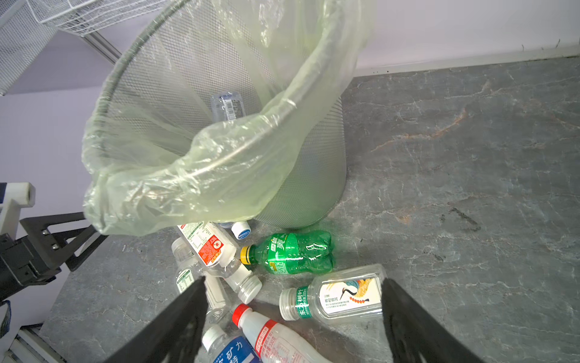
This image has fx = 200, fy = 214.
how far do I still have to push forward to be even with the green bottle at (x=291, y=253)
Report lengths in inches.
6.8 inches.

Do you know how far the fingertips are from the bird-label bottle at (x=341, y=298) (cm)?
21.1 centimeters.

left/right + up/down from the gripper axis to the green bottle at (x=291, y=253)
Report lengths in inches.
Left: 0.3 inches / down: 6.1 inches.

